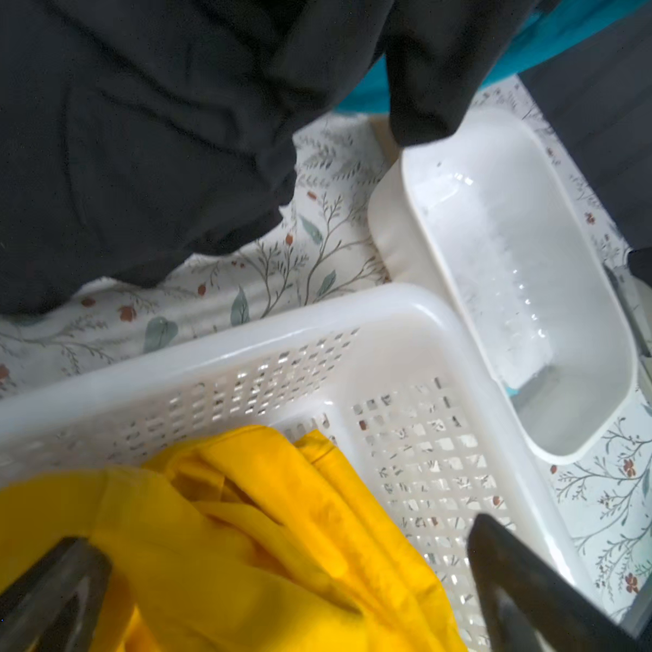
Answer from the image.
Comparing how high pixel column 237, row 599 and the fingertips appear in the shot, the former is lower.
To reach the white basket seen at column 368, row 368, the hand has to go right.
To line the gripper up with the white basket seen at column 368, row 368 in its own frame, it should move 2.0 inches right and 1.4 inches down.
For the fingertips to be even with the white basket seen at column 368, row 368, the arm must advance 5.0 inches.
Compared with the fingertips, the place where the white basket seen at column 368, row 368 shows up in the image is higher.
